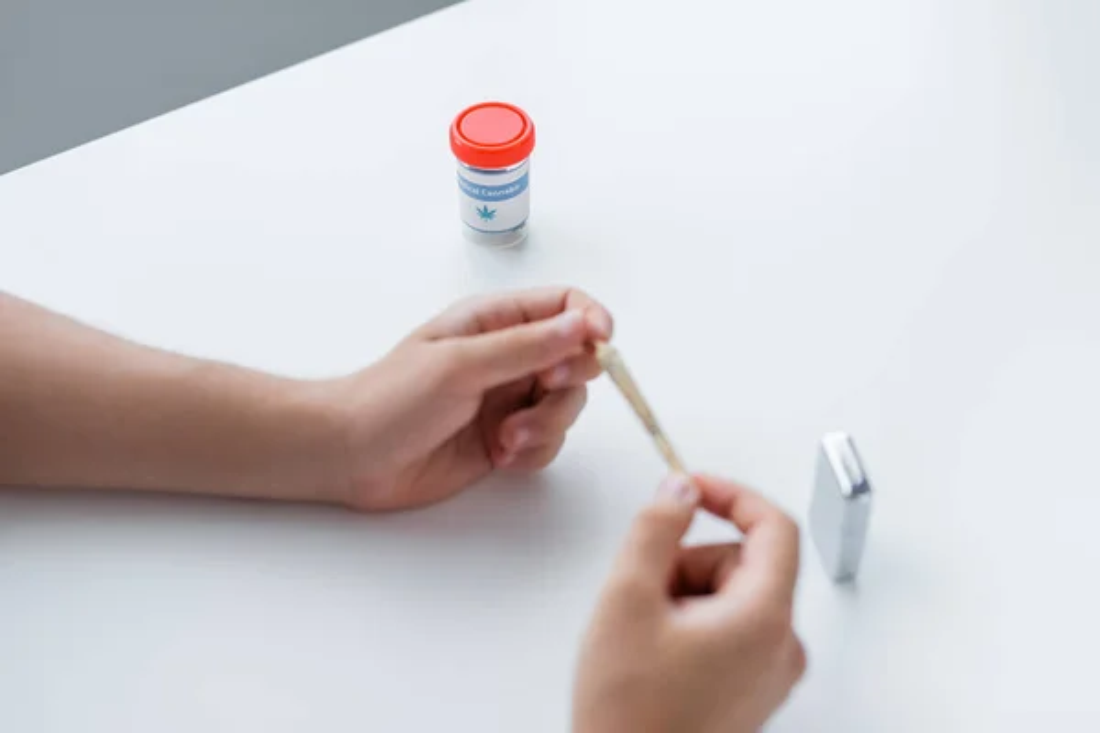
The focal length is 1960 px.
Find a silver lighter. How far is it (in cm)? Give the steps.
Position in the image: (840, 506)
Edge pixels: (838, 433), (842, 581)
Span in pixels = √((842 - 838)² + (581 - 433)²) = 148 px
True span ≈ 5.9 cm
Distance from the camera = focal length × true span / span in pixels = 1960 × 5.9 / 148 = 78.1 cm
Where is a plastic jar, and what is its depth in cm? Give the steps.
Position in the image: (494, 173)
Edge pixels: (492, 103), (495, 246)
Span in pixels = √((495 - 492)² + (246 - 103)²) = 143 px
True span ≈ 6.7 cm
Distance from the camera = focal length × true span / span in pixels = 1960 × 6.7 / 143 = 91.8 cm
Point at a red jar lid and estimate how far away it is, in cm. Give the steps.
Position in the image: (492, 136)
Edge pixels: (451, 136), (534, 134)
Span in pixels = √((534 - 451)² + (136 - 134)²) = 83 px
True span ≈ 3.9 cm
Distance from the camera = focal length × true span / span in pixels = 1960 × 3.9 / 83 = 92.1 cm
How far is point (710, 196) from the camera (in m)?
0.958
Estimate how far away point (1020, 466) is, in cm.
84.0
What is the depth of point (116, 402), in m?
0.836
